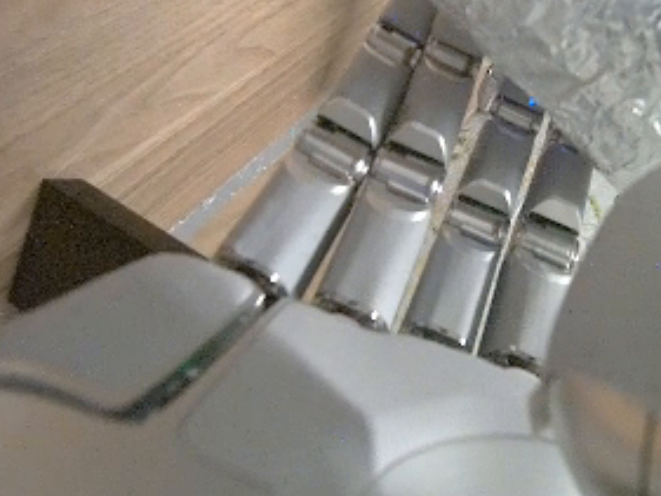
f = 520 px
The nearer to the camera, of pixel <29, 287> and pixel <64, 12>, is pixel <64, 12>.
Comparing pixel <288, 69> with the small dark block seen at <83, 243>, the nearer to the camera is the small dark block seen at <83, 243>.
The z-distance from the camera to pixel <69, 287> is 310 millimetres.
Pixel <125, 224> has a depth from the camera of 293 millimetres.
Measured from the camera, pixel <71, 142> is 314 millimetres away.
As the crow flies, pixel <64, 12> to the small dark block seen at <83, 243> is 101 millimetres.
